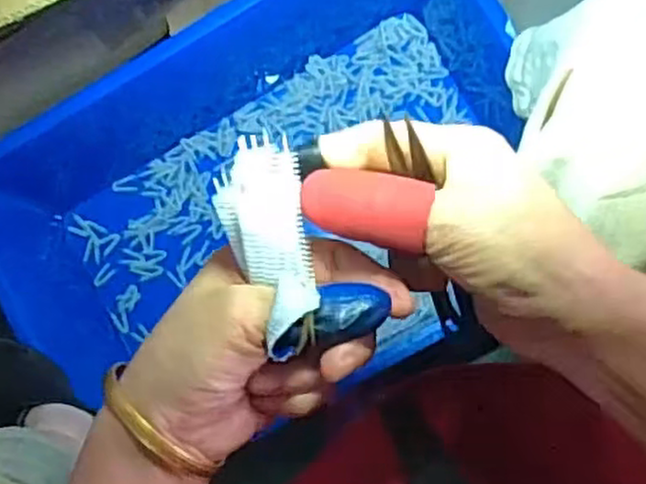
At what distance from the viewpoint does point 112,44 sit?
2.496 ft

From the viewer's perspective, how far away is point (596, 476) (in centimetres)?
35.6

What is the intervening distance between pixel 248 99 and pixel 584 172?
758 millimetres

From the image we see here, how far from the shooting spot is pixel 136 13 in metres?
0.742

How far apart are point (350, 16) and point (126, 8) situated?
0.361m

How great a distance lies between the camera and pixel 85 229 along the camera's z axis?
1.000m

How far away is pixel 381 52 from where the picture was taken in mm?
990

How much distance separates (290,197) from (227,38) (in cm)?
73.7

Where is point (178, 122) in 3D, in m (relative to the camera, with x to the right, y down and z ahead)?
(-0.197, -0.160, 0.992)

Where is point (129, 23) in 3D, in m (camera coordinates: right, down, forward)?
(-0.197, -0.221, 0.749)

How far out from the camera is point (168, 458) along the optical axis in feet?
0.903

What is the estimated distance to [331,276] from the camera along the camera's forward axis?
30.1cm

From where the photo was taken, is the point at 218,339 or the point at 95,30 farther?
the point at 95,30

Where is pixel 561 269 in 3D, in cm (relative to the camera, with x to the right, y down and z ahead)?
(8.2, 1.0, 25.6)

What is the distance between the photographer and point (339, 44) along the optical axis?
1.007 meters

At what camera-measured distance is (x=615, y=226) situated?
29.6cm

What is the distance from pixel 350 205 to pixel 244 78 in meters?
0.763

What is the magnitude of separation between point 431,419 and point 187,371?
0.191 metres

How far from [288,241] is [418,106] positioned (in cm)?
74.5
